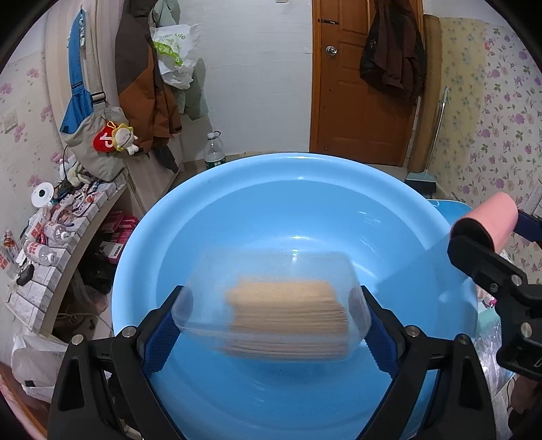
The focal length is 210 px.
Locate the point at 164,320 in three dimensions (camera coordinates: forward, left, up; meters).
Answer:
(0.077, 0.047, -0.040)

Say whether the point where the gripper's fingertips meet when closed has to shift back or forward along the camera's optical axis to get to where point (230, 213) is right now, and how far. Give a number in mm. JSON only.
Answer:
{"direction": "forward", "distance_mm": 78}

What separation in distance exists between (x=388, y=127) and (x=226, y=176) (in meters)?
1.663

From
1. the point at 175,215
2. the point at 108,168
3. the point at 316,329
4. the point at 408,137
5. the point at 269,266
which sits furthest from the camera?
the point at 408,137

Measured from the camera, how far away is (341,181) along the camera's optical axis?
0.688 ft

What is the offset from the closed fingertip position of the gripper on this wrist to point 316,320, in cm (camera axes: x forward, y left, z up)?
(-4.4, -2.1, -0.7)

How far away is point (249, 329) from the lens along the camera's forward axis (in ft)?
0.278

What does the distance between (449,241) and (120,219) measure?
3.764 feet

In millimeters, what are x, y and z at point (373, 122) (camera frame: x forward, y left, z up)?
(1304, -783, 815)

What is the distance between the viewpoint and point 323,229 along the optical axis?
0.230 meters

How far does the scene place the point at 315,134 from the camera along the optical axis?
1.399 metres

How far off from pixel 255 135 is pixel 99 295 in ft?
4.566

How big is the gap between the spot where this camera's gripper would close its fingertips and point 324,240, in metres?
0.118

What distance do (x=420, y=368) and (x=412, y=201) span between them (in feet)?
0.517

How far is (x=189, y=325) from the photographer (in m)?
0.082

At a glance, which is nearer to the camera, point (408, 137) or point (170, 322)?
point (170, 322)

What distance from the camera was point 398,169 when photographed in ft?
4.974

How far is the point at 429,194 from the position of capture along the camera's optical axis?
3.978 ft

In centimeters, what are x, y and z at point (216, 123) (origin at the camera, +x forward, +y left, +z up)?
(132.2, 38.7, 76.2)

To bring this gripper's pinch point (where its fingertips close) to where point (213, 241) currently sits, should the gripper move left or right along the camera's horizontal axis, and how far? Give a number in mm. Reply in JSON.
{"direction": "left", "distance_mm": 55}

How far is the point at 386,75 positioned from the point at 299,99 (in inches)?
24.72

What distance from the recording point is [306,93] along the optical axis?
1.193 meters

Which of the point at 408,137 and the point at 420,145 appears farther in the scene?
the point at 408,137

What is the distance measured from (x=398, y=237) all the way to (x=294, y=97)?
1384 mm

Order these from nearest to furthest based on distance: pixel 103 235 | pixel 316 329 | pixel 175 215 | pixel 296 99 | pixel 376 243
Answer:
pixel 316 329, pixel 175 215, pixel 376 243, pixel 103 235, pixel 296 99

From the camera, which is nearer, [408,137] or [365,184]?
[365,184]

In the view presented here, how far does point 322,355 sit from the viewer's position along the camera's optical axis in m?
0.079
